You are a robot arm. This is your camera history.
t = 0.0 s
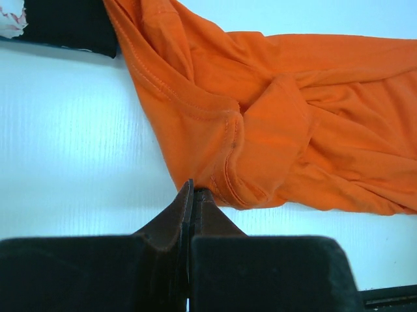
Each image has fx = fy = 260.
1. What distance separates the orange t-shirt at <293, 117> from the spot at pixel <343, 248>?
199mm.
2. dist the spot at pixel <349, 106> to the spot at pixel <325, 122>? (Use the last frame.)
46mm.
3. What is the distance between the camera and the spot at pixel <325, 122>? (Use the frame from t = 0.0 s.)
322mm.
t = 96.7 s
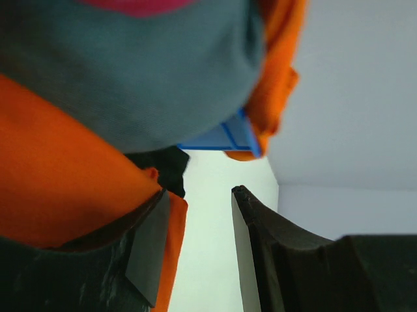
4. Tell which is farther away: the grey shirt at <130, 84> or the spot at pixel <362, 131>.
The spot at pixel <362, 131>.
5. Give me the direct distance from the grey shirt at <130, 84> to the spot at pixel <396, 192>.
998mm.
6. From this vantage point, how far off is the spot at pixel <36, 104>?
59mm.
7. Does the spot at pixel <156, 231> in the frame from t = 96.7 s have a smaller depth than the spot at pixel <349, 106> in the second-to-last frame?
Yep.
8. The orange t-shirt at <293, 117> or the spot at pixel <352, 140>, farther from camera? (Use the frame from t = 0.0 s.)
The spot at pixel <352, 140>.
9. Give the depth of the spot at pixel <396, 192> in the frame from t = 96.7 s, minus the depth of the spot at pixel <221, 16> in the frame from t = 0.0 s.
521mm.
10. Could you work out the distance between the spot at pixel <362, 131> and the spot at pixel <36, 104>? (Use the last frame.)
567mm.
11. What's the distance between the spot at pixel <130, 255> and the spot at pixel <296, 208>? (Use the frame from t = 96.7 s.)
935mm.
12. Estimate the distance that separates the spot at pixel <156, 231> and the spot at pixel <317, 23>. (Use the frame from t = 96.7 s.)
306mm.
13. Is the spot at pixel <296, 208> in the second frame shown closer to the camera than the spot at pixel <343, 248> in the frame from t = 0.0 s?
Nope.
